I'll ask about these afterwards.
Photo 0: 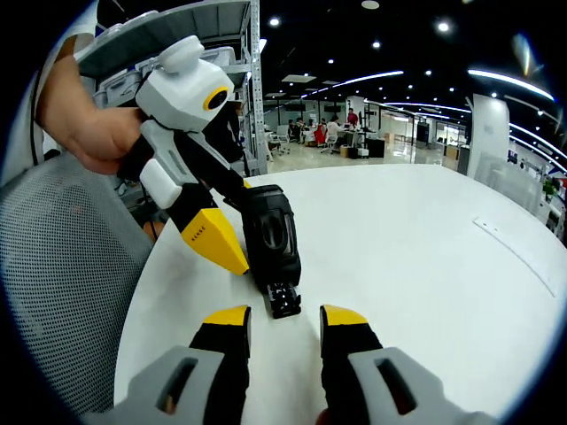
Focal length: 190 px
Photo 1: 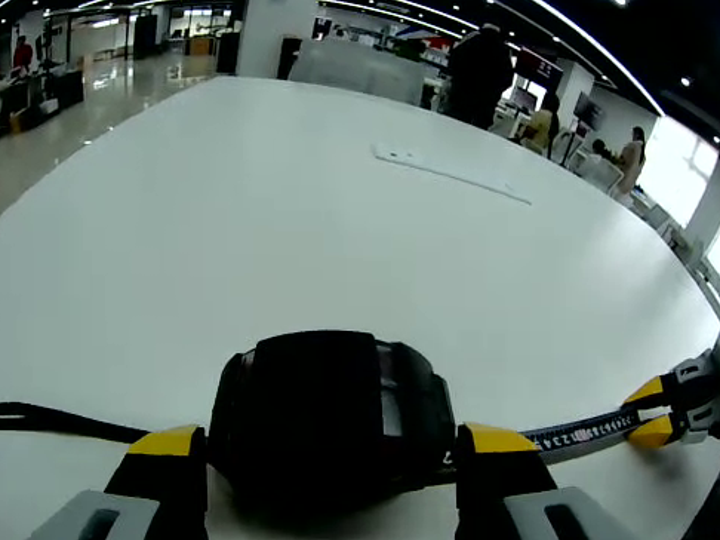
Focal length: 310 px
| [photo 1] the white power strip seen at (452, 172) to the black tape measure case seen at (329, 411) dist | 17.4 in |
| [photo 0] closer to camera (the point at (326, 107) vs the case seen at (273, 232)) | the case seen at (273, 232) |
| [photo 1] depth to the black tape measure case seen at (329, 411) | 2.9 in |
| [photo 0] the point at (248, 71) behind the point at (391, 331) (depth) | 23.3 in |
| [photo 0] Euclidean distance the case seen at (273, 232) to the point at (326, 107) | 254.9 in |
